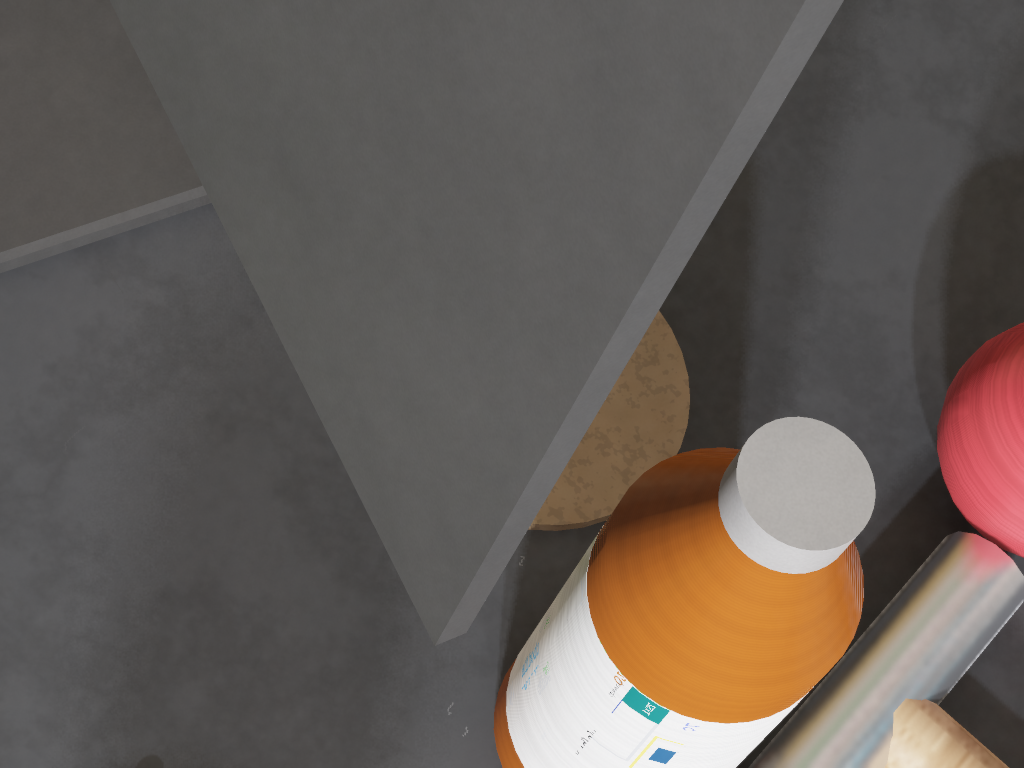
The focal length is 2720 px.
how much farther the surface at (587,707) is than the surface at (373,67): 4.4 in
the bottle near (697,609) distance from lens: 22.8 in
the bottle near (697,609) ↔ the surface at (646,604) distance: 0.5 in
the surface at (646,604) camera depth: 23.1 in
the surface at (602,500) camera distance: 28.6 in
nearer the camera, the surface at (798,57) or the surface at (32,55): The surface at (798,57)
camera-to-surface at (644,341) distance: 29.5 in
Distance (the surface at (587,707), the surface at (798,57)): 10.6 in
